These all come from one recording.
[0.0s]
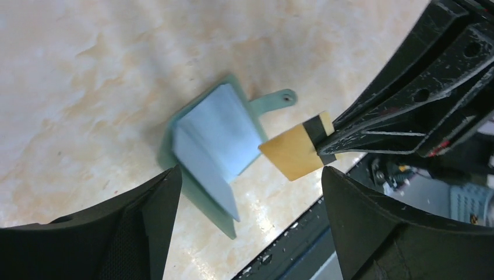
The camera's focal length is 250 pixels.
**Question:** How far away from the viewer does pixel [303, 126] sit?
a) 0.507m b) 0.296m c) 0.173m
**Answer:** c

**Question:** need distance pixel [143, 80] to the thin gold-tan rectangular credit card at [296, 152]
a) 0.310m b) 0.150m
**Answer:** b

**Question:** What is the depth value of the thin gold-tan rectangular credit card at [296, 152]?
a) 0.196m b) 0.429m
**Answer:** a

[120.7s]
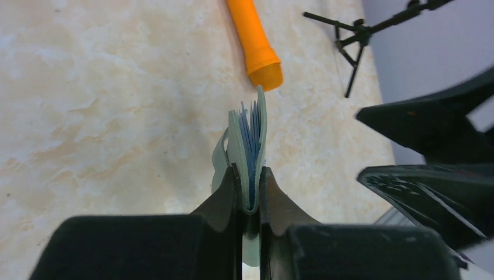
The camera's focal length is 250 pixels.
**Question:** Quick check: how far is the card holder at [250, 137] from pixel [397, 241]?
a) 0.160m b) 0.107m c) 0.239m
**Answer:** b

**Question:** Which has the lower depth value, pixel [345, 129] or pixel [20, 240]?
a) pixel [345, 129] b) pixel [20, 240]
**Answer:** b

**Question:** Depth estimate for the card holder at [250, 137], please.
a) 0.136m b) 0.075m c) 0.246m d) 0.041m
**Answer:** a

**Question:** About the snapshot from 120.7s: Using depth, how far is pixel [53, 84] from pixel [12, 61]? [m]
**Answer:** 0.030m

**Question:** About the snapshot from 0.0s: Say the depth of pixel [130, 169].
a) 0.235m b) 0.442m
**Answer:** a

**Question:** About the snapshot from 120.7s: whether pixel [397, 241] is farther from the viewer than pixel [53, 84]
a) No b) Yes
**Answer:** a

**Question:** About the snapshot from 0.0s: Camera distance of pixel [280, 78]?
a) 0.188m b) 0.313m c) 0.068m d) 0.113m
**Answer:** b

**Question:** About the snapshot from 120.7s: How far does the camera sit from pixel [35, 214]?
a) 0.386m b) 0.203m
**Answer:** b

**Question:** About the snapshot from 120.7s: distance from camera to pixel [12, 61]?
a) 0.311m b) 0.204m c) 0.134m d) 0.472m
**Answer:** b

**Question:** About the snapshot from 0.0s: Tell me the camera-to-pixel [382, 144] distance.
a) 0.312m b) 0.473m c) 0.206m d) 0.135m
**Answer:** c

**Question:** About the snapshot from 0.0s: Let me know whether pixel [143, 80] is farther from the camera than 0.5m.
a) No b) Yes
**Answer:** a

